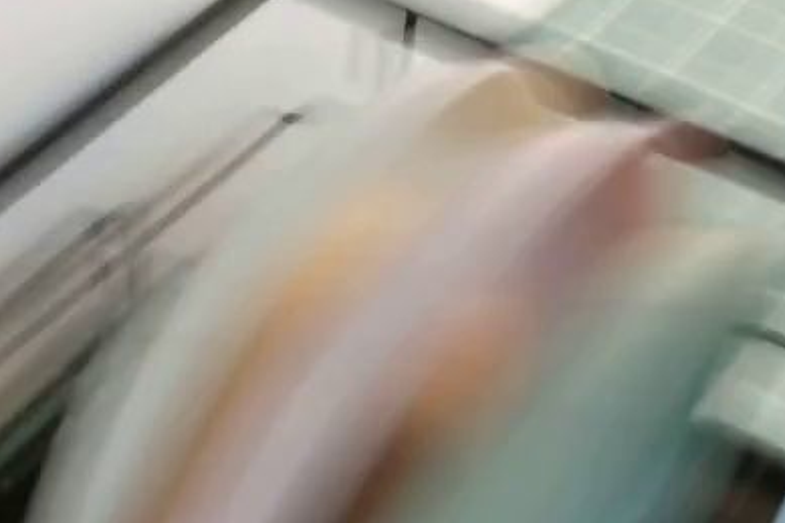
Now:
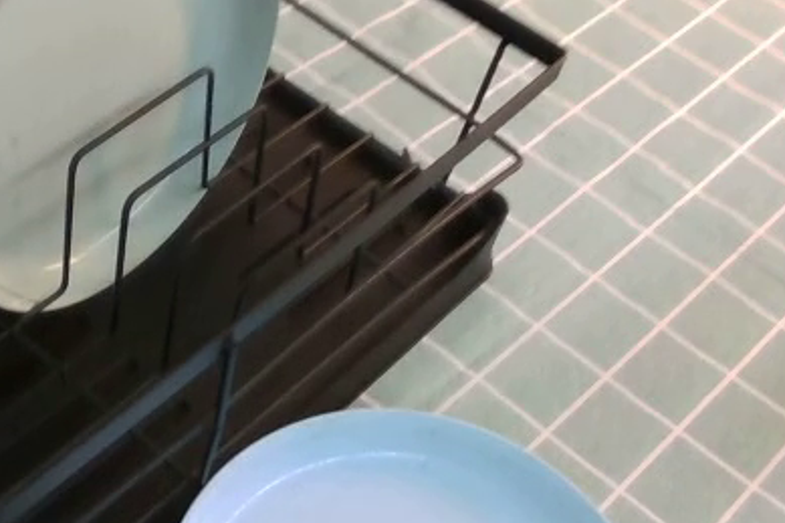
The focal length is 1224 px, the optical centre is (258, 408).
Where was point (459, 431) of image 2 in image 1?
out of view
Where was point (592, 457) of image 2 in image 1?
out of view
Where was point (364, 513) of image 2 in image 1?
out of view
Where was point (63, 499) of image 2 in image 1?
out of view
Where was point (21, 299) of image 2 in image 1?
out of view
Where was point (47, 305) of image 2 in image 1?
out of view
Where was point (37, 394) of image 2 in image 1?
out of view
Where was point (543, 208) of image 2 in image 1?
out of view
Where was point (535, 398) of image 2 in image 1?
out of view
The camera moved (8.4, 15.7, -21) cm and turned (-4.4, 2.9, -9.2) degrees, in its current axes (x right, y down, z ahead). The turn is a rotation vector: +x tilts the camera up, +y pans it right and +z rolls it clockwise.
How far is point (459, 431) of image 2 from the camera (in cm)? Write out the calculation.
Match in image 1: out of view, so can't triangulate
Depth ~ 50.6 cm
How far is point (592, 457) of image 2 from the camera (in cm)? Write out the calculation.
Match in image 1: out of view, so can't triangulate
Depth ~ 54.9 cm
